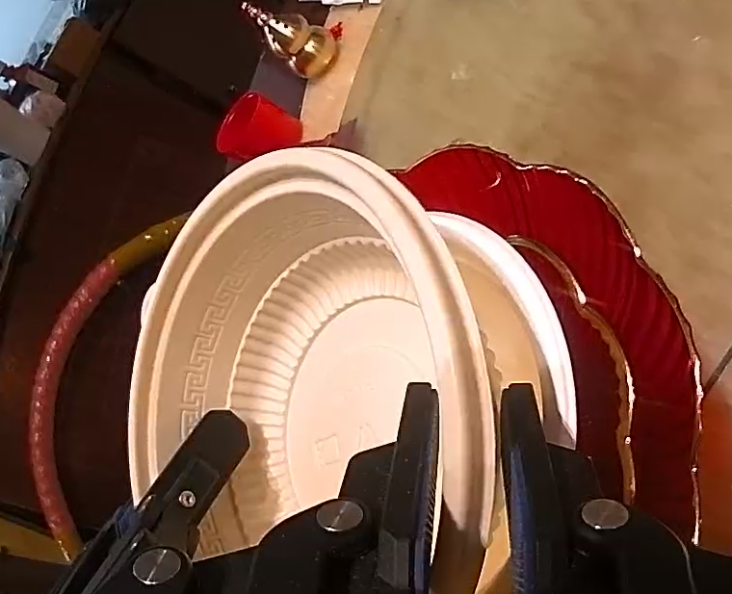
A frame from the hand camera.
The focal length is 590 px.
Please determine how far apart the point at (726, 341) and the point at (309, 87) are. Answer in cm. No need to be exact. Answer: approximately 37 cm
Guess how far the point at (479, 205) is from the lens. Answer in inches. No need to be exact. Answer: approximately 7 in
